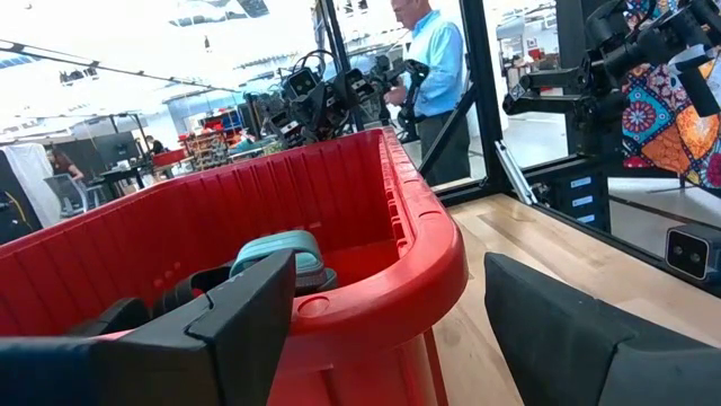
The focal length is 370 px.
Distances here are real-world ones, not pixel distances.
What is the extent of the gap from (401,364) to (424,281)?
0.035 m

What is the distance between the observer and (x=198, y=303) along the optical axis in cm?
6.9

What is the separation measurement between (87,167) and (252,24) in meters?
3.006

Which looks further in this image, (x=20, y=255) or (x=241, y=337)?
(x=20, y=255)

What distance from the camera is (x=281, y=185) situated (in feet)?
2.147

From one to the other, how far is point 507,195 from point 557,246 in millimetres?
270

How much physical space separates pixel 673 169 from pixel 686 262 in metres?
2.854

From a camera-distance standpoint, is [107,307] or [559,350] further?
[107,307]

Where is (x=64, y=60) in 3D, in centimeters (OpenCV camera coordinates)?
(-396.8, -194.1, 479.2)

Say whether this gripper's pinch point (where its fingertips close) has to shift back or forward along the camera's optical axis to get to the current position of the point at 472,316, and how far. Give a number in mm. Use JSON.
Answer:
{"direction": "forward", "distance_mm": 276}

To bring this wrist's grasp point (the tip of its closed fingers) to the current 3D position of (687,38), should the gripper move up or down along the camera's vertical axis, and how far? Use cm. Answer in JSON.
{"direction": "up", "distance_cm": 33.2}

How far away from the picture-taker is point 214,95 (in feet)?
17.382

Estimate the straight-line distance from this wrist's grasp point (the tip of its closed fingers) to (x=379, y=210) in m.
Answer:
0.555

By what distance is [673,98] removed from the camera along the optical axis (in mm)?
2397

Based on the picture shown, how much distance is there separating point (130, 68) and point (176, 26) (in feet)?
2.841

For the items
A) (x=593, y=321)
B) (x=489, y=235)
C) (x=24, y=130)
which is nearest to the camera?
(x=593, y=321)

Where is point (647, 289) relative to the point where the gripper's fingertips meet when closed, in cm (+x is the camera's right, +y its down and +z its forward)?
(28.4, 6.7, 26.5)

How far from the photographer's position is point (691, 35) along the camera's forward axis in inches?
26.44

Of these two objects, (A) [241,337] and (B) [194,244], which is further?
(B) [194,244]

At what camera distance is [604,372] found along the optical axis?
0.201 ft

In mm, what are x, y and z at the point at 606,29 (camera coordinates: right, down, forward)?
(530, -384, 785)

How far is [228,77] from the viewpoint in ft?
17.364

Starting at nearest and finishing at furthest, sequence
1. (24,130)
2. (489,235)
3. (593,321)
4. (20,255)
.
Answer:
(593,321) < (20,255) < (489,235) < (24,130)

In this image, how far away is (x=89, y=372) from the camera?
3.4 cm

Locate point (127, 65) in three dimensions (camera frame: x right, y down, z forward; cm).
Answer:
(-327.1, -195.0, 501.1)

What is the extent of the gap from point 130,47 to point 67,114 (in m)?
1.259

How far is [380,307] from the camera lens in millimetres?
105
